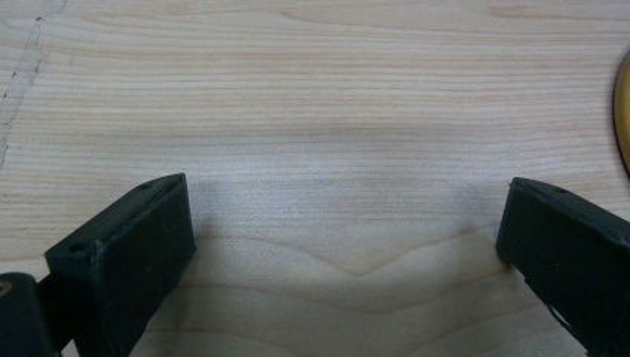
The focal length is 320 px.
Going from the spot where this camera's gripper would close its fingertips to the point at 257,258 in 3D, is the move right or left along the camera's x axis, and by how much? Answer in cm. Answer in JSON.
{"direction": "left", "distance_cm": 2.7}

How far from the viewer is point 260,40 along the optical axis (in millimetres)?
134

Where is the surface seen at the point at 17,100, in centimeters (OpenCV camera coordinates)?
(-11.3, -3.0, 12.1)

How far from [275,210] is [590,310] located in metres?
0.08

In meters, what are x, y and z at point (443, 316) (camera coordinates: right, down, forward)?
(0.036, 0.038, 0.090)

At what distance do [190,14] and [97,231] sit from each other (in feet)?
0.37

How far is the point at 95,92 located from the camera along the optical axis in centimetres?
12.3

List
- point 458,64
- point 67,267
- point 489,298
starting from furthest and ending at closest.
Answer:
point 458,64 > point 489,298 > point 67,267

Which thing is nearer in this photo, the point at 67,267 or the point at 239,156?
the point at 67,267

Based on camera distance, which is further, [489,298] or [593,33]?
[593,33]

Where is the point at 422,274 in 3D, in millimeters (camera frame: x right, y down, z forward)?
(31, 28, 94)

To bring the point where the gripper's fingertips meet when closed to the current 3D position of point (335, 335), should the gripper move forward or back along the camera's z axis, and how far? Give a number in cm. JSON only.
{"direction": "back", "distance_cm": 2.5}

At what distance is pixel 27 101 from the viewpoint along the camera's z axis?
4.75 inches

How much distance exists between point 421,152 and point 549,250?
1.96 inches

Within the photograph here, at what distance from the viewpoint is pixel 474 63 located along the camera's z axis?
5.11 inches

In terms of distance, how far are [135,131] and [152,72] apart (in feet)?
0.09

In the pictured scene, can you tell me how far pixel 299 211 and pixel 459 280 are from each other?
0.169 feet

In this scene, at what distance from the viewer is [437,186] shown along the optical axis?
0.11 meters

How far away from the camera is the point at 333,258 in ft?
0.32

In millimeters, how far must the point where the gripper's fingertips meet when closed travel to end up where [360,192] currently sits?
10

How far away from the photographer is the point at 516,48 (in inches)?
5.25

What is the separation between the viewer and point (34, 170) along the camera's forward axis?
0.359 feet

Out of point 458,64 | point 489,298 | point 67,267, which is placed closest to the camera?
point 67,267

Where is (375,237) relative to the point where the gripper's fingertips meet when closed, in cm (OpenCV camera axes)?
(0.9, 1.1, -1.4)

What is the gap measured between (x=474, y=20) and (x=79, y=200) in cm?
17.1

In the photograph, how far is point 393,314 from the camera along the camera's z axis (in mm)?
90

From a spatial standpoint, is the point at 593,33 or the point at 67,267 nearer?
the point at 67,267
